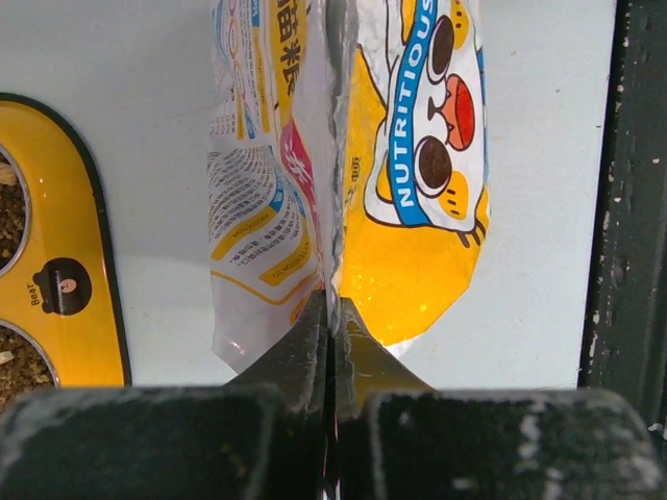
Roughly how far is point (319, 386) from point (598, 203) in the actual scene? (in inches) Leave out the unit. 13.6
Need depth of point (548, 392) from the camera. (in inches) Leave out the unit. 1.3
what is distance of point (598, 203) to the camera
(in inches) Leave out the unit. 13.7
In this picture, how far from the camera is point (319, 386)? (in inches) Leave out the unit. 3.1
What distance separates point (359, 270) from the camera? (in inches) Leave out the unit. 6.3
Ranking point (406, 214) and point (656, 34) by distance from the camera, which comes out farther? point (656, 34)
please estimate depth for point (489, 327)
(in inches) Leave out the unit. 14.7
